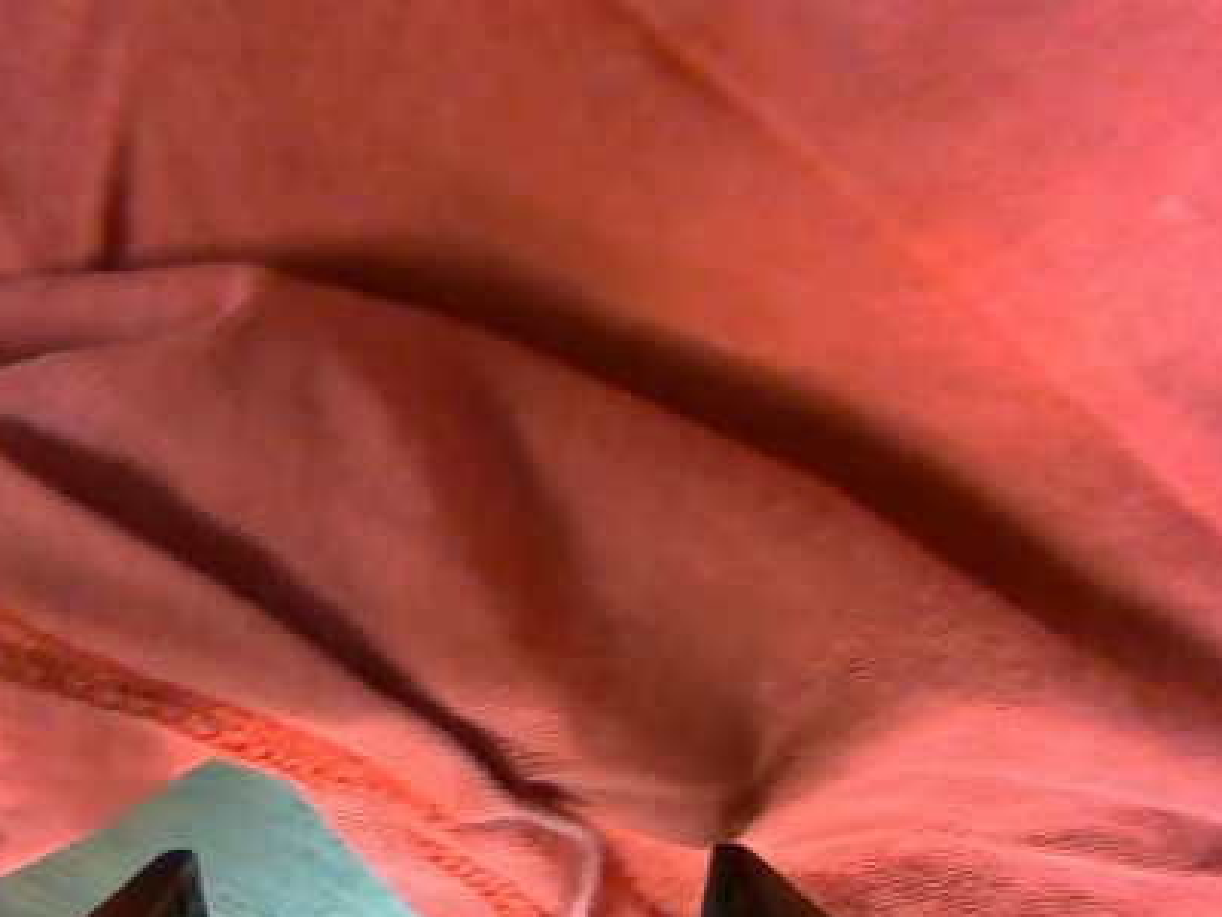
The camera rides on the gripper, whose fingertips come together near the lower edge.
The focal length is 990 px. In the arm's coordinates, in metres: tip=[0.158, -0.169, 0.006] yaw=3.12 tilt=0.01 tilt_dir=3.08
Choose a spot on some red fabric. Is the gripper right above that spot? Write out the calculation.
Red fabric: at (809, 336)
Going straight down, the gripper lands at: (454, 836)
Gap right in the picture ~ 0.029 m
Gap up in the picture ~ 0.053 m
Picture right, in the arm's axes = (cos(yaw), sin(yaw)) = (cos(3.12), sin(3.12)) = (-1.000, 0.022)
Picture up, in the arm's axes = (-sin(yaw), cos(yaw)) = (-0.022, -1.000)
Move = gap right * picture right + gap up * picture up = 0.029 * (-1.000, 0.022) + 0.053 * (-0.022, -1.000) = (-0.030, -0.052) m
Target = tip + move = (0.158, -0.169) + (-0.030, -0.052) = (0.128, -0.221) m
Distance to move = sqrt((-0.030)**2 + (-0.052)**2) = 0.060 m
Lined up (within 0.02 m)? 0.060 >= 0.02, so no
